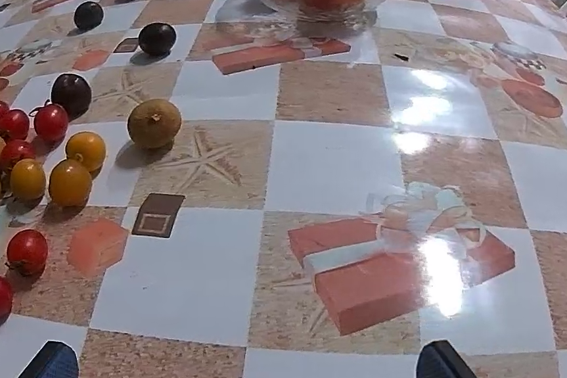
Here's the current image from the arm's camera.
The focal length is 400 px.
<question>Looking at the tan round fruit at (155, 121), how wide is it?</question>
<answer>3cm</answer>
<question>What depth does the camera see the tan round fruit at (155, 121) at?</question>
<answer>19cm</answer>
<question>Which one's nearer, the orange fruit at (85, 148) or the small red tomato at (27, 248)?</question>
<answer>The small red tomato</answer>
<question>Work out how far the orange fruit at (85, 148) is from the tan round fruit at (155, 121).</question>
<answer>4cm</answer>
